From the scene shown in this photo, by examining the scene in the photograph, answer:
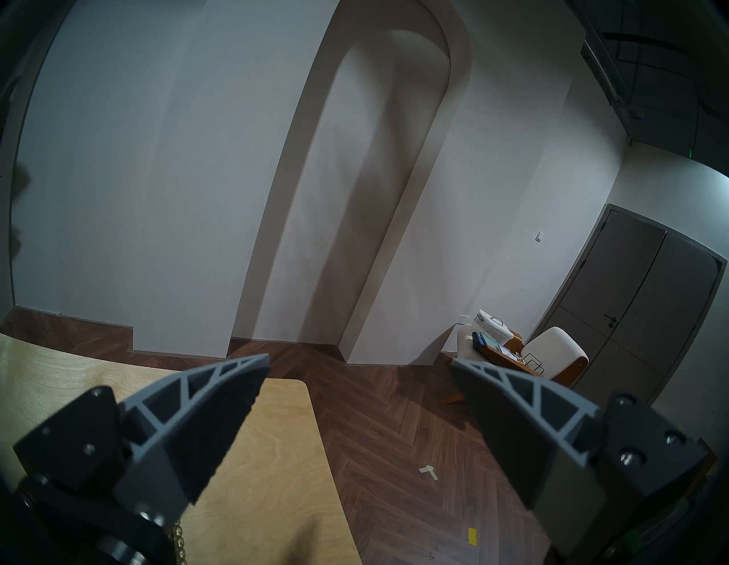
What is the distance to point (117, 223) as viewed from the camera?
3.742 ft

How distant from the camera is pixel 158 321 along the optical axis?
4.210 ft

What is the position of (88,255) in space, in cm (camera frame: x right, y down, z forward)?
(-132.8, -13.1, 113.1)

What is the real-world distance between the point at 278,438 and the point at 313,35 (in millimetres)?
1396

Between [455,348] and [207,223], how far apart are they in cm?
206.5

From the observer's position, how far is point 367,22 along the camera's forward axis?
1196 mm

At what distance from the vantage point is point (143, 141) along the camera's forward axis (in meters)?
1.05

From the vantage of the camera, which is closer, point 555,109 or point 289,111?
point 289,111

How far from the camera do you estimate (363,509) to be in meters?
1.01

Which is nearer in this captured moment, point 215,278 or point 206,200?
point 206,200

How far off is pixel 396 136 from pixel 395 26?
580mm

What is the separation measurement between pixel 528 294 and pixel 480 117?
6.386 feet

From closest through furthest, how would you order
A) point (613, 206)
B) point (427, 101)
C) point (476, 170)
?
point (427, 101) < point (476, 170) < point (613, 206)

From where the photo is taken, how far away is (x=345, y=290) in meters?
1.85

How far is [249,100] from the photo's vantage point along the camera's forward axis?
1.03 metres

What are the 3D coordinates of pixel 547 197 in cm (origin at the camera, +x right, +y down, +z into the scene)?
(162.2, -73.0, 223.3)

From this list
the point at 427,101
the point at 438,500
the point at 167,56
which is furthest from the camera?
the point at 427,101

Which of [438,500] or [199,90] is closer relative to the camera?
[199,90]

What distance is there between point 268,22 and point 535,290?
3.05 meters

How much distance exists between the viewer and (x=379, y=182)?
162.2cm

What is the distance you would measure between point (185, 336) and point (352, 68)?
1.62 meters

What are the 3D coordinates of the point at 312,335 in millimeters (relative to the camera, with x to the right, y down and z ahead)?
(-332, 373, 1901)

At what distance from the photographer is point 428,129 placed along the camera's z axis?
1584mm
